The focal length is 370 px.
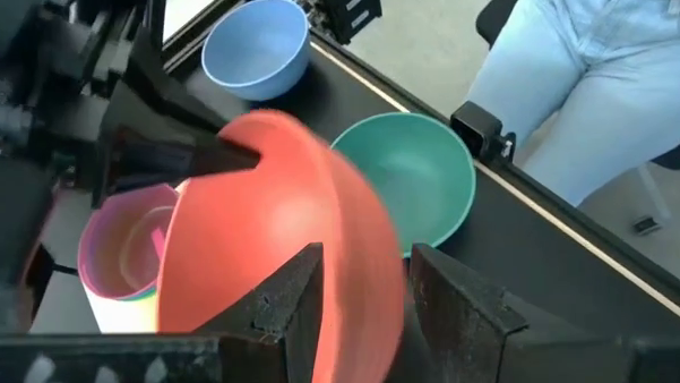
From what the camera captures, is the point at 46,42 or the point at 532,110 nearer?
the point at 46,42

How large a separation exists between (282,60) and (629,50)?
0.549 meters

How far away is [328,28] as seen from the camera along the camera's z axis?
74.3 centimetres

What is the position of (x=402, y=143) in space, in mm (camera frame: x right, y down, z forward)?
(67, -52, 400)

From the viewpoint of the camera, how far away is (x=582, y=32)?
2.024ft

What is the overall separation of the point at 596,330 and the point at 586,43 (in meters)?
0.512

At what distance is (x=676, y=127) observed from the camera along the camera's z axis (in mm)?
594

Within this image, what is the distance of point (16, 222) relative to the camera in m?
0.102

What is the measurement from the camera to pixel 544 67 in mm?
677

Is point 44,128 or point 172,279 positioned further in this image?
point 172,279

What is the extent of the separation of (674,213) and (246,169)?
4.424ft

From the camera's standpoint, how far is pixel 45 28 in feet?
0.465

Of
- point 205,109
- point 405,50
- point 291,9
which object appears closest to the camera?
point 205,109

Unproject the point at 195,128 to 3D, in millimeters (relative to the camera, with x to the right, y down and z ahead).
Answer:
(-74, -32, 185)

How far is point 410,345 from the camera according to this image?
352 mm

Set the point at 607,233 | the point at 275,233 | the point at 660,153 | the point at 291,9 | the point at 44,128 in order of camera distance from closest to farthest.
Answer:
the point at 44,128 < the point at 275,233 < the point at 607,233 < the point at 291,9 < the point at 660,153

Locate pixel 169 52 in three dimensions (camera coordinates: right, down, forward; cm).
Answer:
(-28.1, -22.7, 59.5)

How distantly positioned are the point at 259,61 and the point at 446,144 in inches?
12.66

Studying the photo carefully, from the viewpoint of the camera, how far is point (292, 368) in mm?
65

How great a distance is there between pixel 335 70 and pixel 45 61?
41.6cm

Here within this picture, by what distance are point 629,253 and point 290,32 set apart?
1.563 ft

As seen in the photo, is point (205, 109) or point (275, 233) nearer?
point (205, 109)

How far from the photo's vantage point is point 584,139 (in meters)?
0.653
